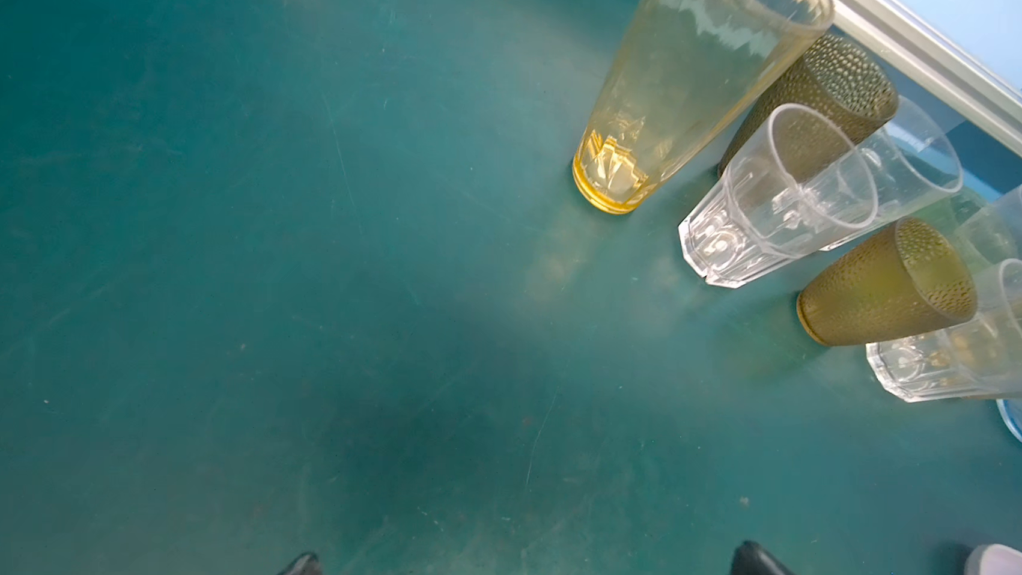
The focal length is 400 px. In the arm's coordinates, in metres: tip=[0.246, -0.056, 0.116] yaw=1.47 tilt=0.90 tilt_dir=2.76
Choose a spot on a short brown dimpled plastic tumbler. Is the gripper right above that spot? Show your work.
Short brown dimpled plastic tumbler: at (899, 288)
Going straight down, the gripper lands at: (442, 541)
Error right in the image: about 0.258 m
Error up in the image: about 0.130 m
Image right, in the arm's axes = (cos(yaw), sin(yaw)) = (cos(1.47), sin(1.47)) = (0.101, 0.995)
Image up, in the arm's axes = (-sin(yaw), cos(yaw)) = (-0.995, 0.101)
Move = error right * image right + error up * image up = 0.258 * (0.101, 0.995) + 0.130 * (-0.995, 0.101) = (-0.103, 0.270) m
Goal = tip + move = (0.246, -0.056) + (-0.103, 0.270) = (0.143, 0.214) m
Distance to move = sqrt((-0.103)^2 + 0.270^2) = 0.289 m
Lined up (within 0.02 m)? 0.289 >= 0.02, so no
